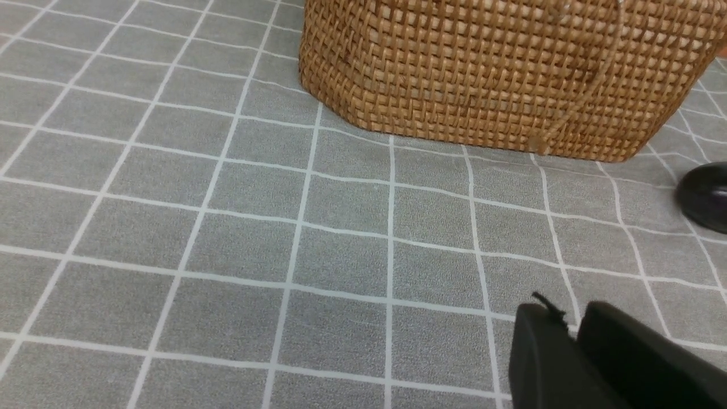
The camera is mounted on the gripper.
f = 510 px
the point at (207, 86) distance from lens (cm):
33.1
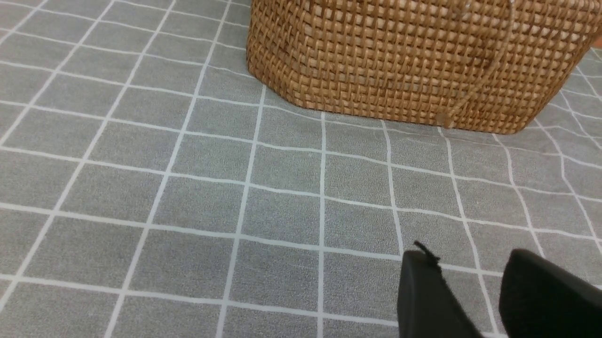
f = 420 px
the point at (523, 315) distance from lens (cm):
10.8
